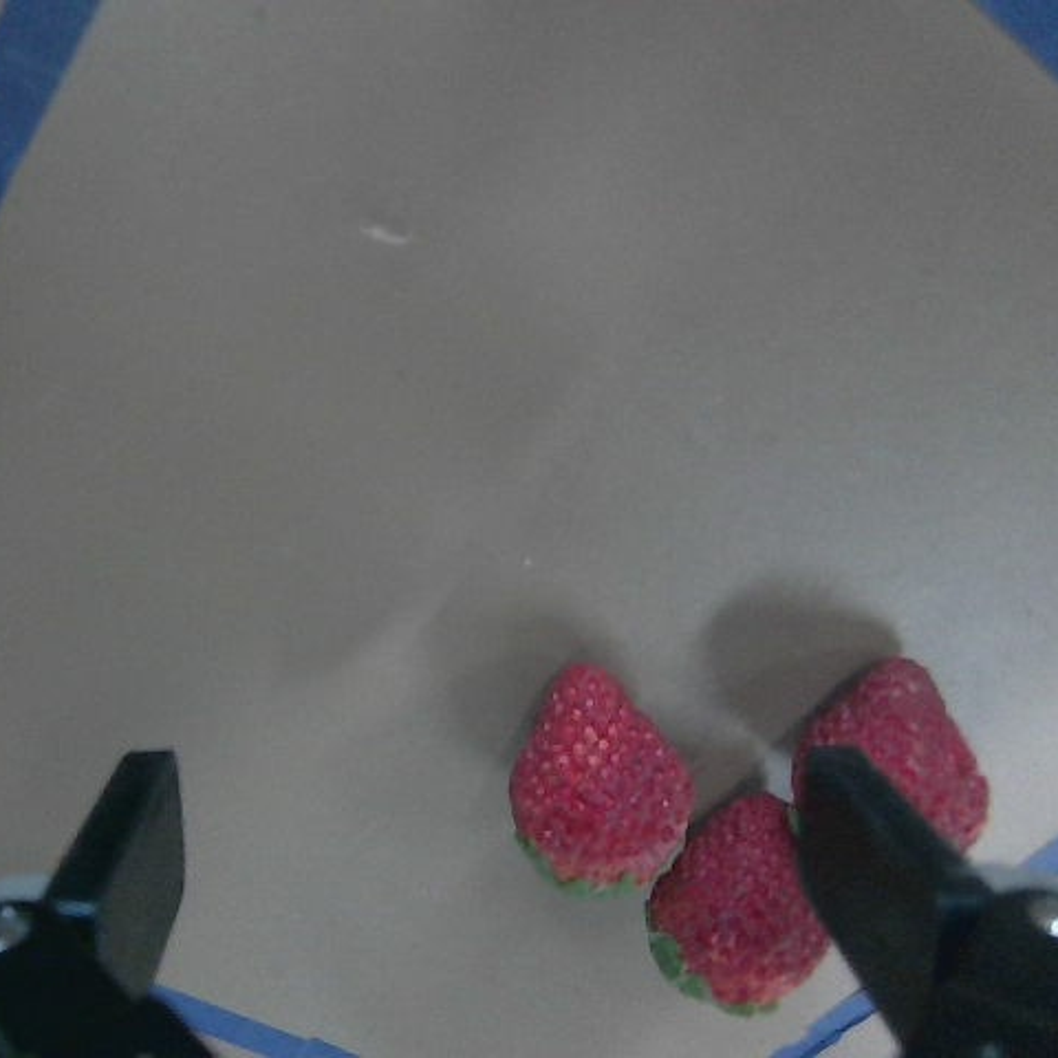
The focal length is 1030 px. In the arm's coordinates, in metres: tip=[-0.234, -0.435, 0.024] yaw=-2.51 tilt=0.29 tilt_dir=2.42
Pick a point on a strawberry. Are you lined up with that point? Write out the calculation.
Strawberry: at (602, 787)
Going straight down, the gripper lands at: (468, 666)
Error right in the image ≈ 0.020 m
Error up in the image ≈ -0.010 m
Image right, in the arm's axes = (cos(yaw), sin(yaw)) = (cos(-2.51), sin(-2.51)) = (-0.807, -0.590)
Image up, in the arm's axes = (-sin(yaw), cos(yaw)) = (0.590, -0.807)
Move = error right × image right + error up × image up = 0.020 × (-0.807, -0.590) + (-0.010) × (0.590, -0.807) = (-0.022, -0.004) m
Target = tip + move = (-0.234, -0.435) + (-0.022, -0.004) = (-0.256, -0.439) m
Distance to move = √((-0.022)² + (-0.004)²) = 0.022 m
Lined up (within 0.02 m)? 0.022 ≥ 0.02, so no
